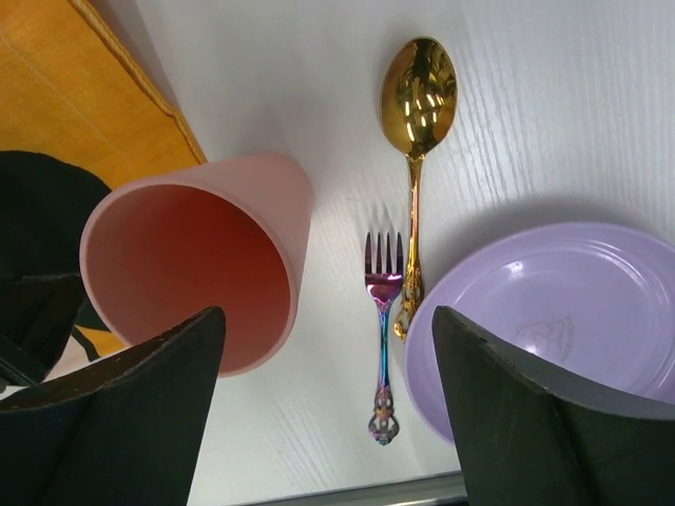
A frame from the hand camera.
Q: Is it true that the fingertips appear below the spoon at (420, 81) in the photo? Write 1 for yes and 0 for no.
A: 1
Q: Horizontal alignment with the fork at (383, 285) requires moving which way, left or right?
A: right
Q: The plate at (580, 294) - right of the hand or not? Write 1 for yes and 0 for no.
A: 1
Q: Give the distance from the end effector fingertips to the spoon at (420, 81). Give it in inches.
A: 5.3in
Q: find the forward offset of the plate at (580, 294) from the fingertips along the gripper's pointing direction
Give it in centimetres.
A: 8.0cm
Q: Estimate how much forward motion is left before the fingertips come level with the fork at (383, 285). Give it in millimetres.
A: 91mm
